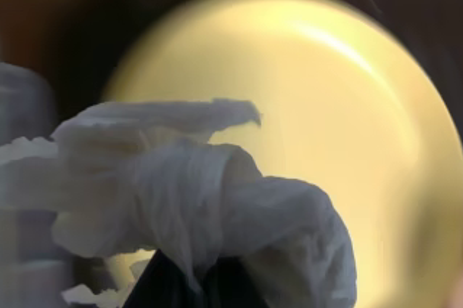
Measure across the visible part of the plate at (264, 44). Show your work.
Physical size ≈ 19.1 cm
Edge pixels: (194, 0), (445, 297)
Size in pixels = √((445 − 194)² + (297 − 0)²) = 389 px
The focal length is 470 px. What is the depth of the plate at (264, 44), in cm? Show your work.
Distance = focal length × physical size ÷ size in pixels = 470 × 19.1 ÷ 389 = 23.1 cm
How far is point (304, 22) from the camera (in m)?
0.255
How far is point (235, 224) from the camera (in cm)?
7.4
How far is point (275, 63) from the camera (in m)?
0.256
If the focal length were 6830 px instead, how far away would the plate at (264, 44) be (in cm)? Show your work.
Distance = focal length × physical size ÷ size in pixels = 6830 × 19.1 ÷ 389 = 335.4 cm
